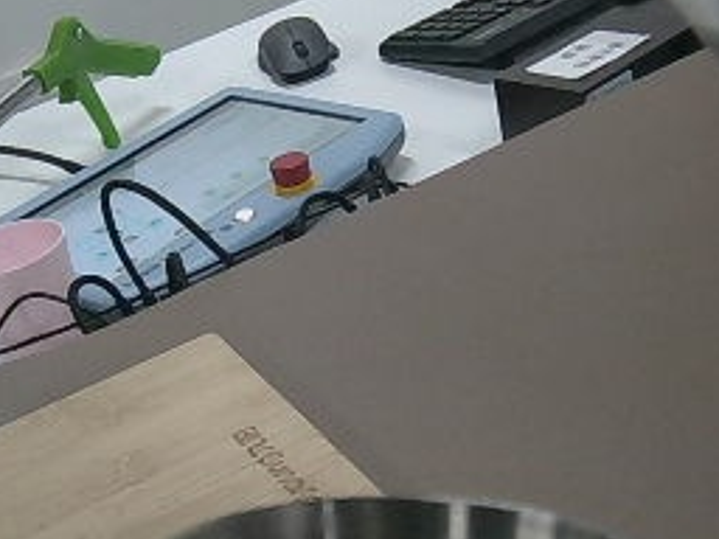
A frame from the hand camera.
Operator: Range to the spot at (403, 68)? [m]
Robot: 1.179
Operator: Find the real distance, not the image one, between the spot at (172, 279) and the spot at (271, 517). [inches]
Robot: 24.7
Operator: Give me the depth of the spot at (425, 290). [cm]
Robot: 62.1
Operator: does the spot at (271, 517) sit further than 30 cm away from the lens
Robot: No.
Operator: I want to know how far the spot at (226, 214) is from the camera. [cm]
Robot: 91.8
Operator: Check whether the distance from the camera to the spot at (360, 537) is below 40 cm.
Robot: Yes.
